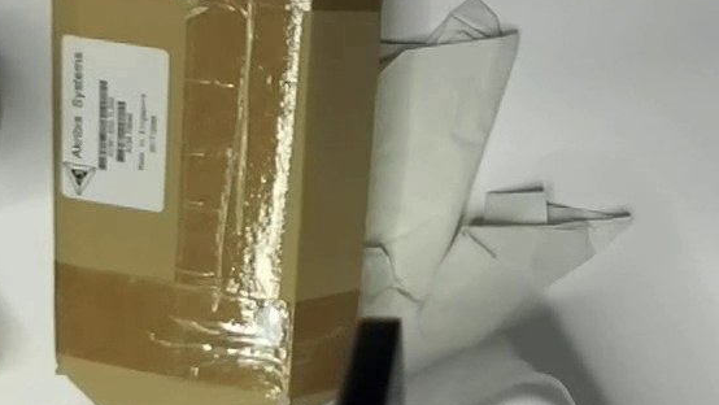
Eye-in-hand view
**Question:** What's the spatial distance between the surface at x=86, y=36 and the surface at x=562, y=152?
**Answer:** 237 mm

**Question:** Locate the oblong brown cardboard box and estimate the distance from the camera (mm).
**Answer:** x=223, y=116, 438 mm

